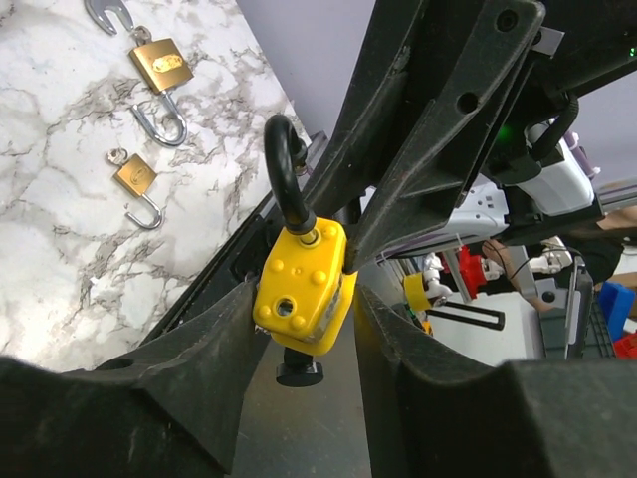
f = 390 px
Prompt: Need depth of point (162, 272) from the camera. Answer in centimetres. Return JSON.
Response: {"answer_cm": 40.8}

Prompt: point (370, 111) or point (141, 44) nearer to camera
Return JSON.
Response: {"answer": "point (370, 111)"}

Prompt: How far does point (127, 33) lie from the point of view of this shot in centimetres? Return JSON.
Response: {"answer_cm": 43.9}

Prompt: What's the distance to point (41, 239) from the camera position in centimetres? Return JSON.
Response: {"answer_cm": 31.8}

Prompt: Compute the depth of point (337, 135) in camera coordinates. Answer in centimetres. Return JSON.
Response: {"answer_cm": 16.2}

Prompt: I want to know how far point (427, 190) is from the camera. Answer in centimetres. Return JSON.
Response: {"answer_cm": 17.0}

